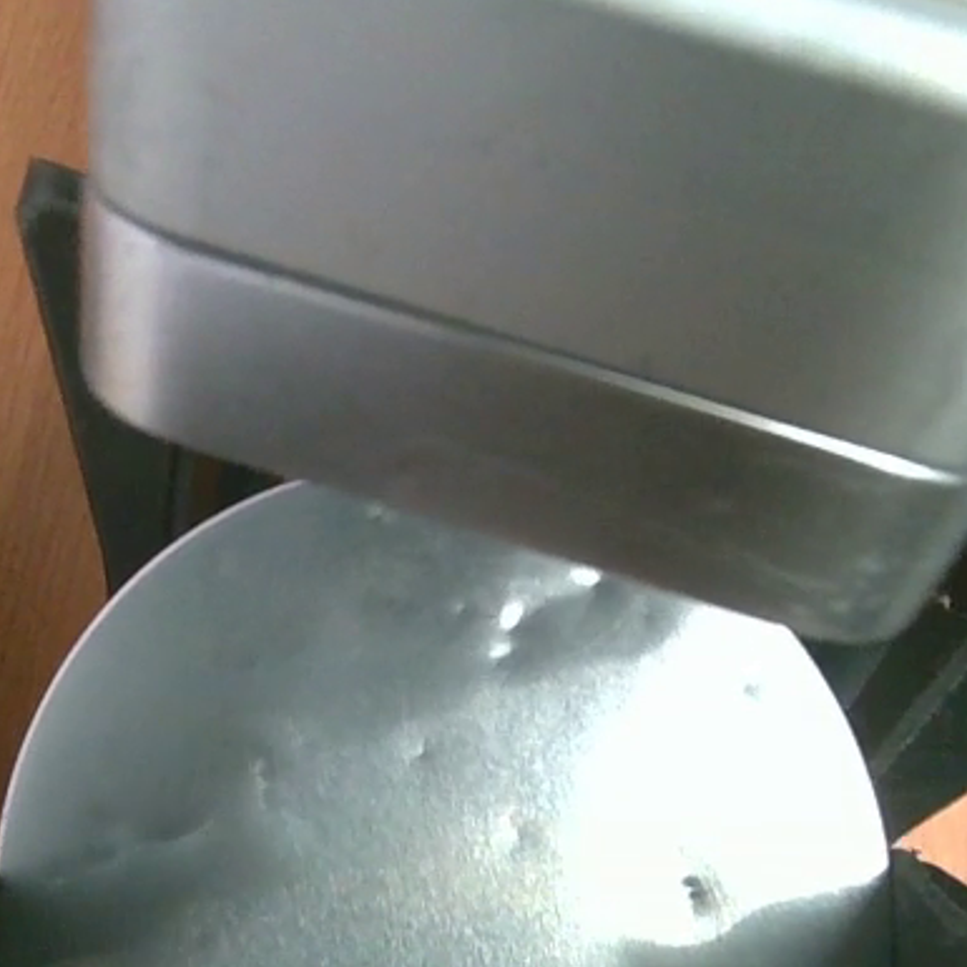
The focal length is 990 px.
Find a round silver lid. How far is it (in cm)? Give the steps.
Location: (430, 850)
Edges: (1, 832), (880, 832)
Apparent span = 880 - 1 = 879 px
Actual span ~ 8.2 cm
Depth = focal length * actual span / apparent span = 990 * 8.2 / 879 = 9.2 cm
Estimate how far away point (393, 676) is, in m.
0.09
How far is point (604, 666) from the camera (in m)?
0.09
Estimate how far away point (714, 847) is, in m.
0.09
